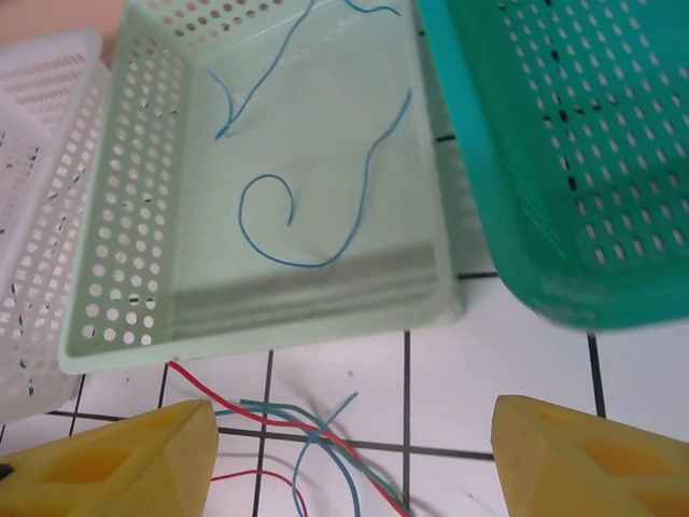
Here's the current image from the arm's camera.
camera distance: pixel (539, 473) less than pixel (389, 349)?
yes
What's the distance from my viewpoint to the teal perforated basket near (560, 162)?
approximately 9.9 inches
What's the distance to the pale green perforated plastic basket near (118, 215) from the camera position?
approximately 12.8 inches
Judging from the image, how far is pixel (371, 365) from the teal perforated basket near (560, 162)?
approximately 6.6 inches
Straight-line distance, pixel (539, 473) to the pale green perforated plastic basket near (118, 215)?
approximately 13.2 inches
